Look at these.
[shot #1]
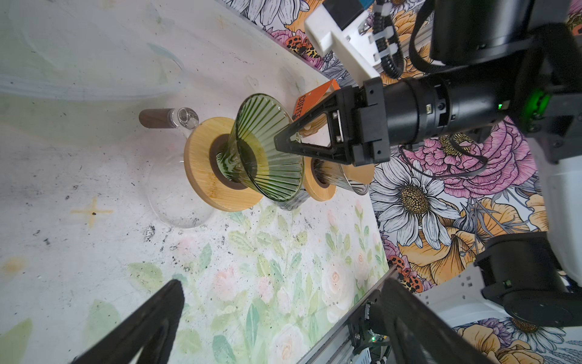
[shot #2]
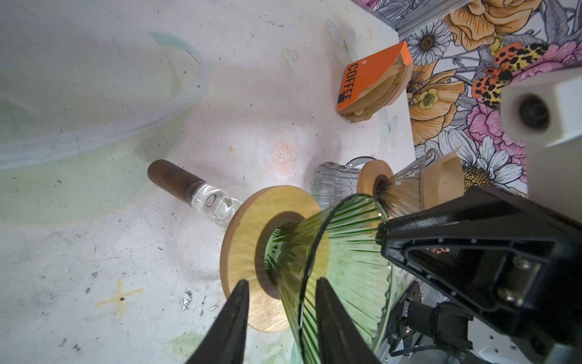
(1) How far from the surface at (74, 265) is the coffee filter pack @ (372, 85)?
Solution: Roughly 45.6cm
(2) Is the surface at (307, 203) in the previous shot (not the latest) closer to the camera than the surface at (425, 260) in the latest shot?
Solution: No
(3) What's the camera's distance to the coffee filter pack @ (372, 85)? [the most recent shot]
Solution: Roughly 37.7cm
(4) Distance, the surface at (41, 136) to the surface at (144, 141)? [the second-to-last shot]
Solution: Roughly 9.1cm
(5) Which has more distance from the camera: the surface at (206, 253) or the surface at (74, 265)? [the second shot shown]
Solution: The surface at (206, 253)
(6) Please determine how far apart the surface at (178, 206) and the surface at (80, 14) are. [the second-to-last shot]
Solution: Roughly 26.6cm
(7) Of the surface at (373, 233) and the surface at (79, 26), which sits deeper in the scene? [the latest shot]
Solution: The surface at (79, 26)
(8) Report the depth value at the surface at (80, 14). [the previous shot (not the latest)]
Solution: Roughly 26.6cm
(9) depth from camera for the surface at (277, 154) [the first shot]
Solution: Roughly 23.5cm
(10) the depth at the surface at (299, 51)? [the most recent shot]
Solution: Roughly 36.6cm
